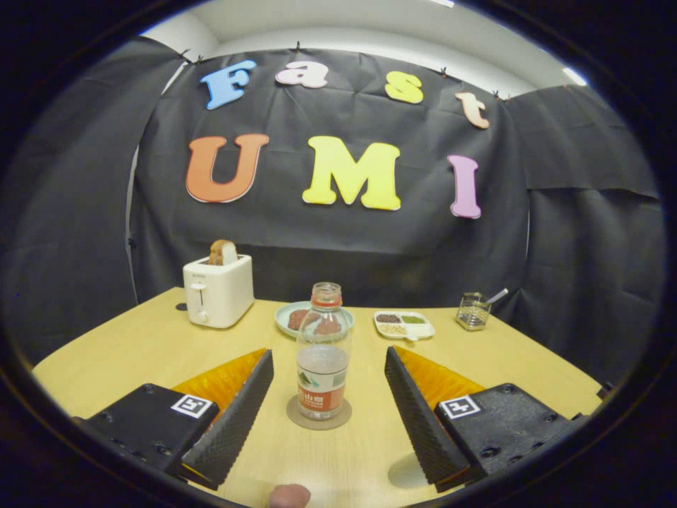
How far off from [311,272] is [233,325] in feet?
1.148

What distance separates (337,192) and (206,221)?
1.583 feet

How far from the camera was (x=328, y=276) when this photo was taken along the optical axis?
2.569 ft

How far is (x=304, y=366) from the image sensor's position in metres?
0.208

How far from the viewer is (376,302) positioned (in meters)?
0.815

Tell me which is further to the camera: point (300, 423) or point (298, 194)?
point (298, 194)

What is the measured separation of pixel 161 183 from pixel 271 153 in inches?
18.43

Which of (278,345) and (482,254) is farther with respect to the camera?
(482,254)

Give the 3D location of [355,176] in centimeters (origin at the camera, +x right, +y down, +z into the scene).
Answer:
(6.3, -31.5, 76.5)

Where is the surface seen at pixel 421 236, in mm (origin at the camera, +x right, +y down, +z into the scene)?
(305, -73, 796)

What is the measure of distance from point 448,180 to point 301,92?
738 millimetres

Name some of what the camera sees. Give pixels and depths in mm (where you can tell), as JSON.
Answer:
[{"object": "bottle", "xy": [323, 353], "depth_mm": 203}, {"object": "pale blue plate", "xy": [285, 312], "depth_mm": 589}, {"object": "light wooden table", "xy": [132, 353]}, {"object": "small clear glass container", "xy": [473, 311]}, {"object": "white toaster", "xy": [218, 291], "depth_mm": 457}, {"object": "small white divided dish", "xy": [404, 324], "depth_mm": 567}]

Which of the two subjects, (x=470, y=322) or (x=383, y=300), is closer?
(x=470, y=322)

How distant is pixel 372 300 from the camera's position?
81.2 cm

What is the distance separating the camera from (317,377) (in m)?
0.205

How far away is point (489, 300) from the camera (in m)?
0.551

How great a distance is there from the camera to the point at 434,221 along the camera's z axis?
0.794 m

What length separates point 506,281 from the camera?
85.2cm
